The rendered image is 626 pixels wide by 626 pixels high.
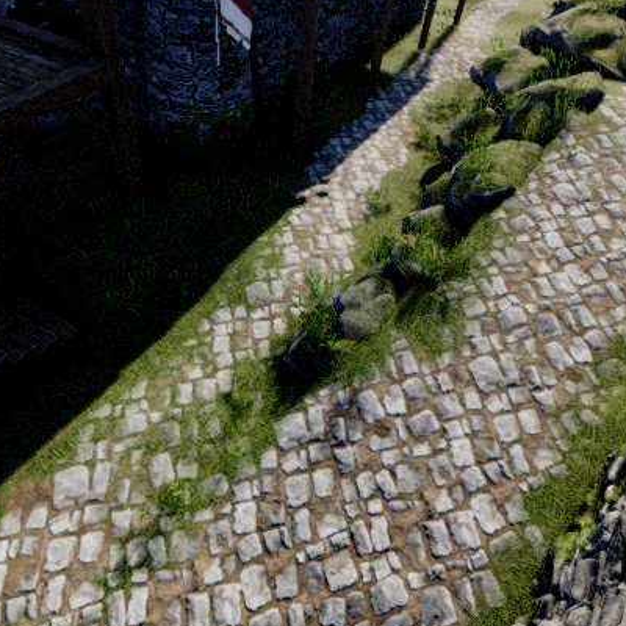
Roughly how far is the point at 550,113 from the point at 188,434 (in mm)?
9103

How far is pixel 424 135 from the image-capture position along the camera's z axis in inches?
489

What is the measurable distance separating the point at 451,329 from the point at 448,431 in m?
1.52

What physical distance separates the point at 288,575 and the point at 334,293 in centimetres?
375

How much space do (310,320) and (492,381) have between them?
2.70m

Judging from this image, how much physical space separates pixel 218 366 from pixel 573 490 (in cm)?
511

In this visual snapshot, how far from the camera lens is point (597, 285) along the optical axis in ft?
25.3

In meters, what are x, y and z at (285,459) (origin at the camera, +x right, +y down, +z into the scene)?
(-0.34, 1.85, 6.71)

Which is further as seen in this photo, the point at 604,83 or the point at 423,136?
the point at 423,136

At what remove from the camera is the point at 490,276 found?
7890mm

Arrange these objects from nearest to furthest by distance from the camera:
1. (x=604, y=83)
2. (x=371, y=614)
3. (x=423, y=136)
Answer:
(x=371, y=614), (x=604, y=83), (x=423, y=136)

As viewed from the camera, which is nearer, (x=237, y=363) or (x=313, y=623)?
(x=313, y=623)

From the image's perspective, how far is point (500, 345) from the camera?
23.9ft

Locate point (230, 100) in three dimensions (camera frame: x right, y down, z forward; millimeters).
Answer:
(-1825, -4773, 10834)

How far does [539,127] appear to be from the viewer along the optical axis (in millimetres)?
9544

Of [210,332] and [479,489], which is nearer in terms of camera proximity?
[479,489]

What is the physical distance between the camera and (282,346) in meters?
8.24

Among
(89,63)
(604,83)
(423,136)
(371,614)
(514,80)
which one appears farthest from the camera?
(423,136)

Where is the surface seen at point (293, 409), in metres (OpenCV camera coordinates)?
(-0.26, 1.31, 7.20)

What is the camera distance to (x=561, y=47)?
38.4 feet

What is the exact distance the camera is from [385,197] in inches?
430

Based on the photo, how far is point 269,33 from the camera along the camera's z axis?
11.6 m

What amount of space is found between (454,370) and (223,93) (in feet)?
25.3
